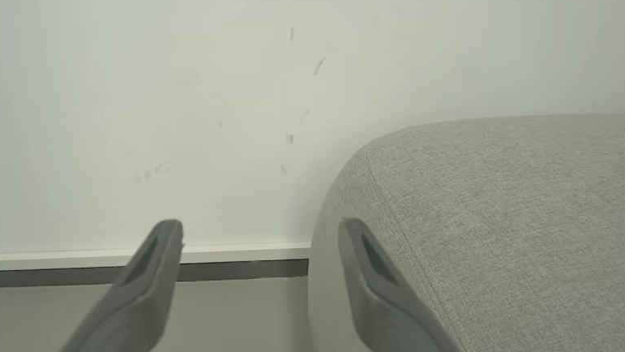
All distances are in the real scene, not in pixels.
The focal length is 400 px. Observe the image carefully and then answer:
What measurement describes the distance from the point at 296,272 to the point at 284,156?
0.204 metres

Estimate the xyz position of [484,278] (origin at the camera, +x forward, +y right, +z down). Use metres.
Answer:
(0.211, 0.092, 0.055)

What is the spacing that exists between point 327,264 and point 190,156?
253 millimetres

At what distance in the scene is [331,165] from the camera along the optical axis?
1.764 feet

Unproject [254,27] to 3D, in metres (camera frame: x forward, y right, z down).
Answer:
(0.441, -0.064, -0.163)

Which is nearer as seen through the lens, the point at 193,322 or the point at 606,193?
the point at 606,193

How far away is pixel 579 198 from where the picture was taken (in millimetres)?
250

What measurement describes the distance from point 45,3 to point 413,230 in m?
0.433

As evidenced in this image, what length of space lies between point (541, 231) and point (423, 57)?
306mm

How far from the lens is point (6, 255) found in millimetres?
535

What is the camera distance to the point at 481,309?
0.198 m

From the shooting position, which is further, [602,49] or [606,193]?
[602,49]

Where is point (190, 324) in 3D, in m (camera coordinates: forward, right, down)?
(0.537, -0.178, 0.218)

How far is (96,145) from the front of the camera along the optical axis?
0.477 metres

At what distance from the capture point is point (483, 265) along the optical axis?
0.219m

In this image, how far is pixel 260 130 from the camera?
1.640ft

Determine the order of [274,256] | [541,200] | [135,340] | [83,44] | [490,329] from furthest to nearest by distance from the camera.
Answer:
1. [274,256]
2. [83,44]
3. [541,200]
4. [490,329]
5. [135,340]

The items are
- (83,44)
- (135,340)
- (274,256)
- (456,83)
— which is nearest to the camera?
(135,340)

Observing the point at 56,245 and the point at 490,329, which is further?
the point at 56,245

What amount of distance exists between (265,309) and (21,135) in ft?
1.330

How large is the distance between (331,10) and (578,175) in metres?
0.295

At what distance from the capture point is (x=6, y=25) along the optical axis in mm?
400

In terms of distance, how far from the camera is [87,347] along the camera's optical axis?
0.065 meters
